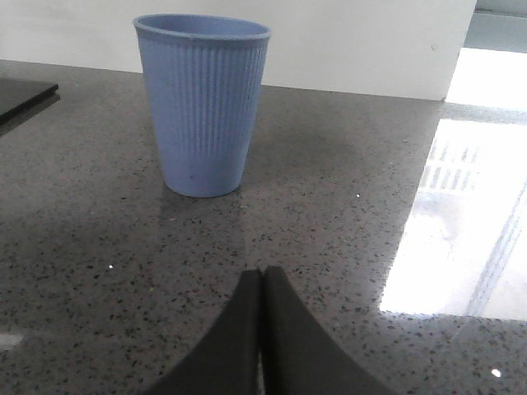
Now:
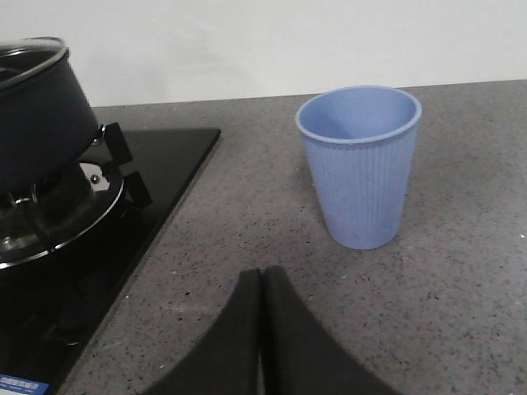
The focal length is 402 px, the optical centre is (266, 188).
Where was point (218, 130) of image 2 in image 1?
[54, 85]
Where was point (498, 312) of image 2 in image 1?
[329, 252]
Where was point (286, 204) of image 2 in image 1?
[120, 155]
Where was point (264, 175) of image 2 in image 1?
[101, 130]
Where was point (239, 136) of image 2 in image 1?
[80, 96]
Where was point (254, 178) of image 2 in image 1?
[87, 131]
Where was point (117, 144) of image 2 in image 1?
out of view
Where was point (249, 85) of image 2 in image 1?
[104, 56]
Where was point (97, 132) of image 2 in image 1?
out of view
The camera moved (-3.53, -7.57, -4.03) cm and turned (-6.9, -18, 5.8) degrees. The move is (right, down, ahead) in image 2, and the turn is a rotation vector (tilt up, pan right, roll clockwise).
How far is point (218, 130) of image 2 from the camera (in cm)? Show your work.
Same point in image 1: (54, 85)
Lens distortion: small
Corrected for the turn = (54, 85) rotated by (6.9, 18, -5.8) degrees = (182, 60)
Disparity in y = 60 - 130 = -70 px
Pixels from centre = 60 - 188 = -128 px
Depth = (focal length × move down - pixels from centre × move ahead) / disparity = (402 × (-7.57) - (-128) × (-4.03)) / (-70) = (-3043.14 - 515.84) / (-70) = -3558.98 / (-70) = 50.8 cm
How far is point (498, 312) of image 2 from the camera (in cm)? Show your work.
Same point in image 1: (329, 252)
Lens distortion: small
Corrected for the turn = (329, 252) rotated by (6.9, 18, -5.8) degrees = (473, 193)
Disparity in y = 193 - 312 = -119 px
Pixels from centre = 193 - 188 = 5 px
Depth = (focal length × move down - pixels from centre × move ahead) / disparity = (402 × (-7.57) - 5 × (-4.03)) / (-119) = (-3043.14 - (-20.15)) / (-119) = -3022.99 / (-119) = 25.4 cm
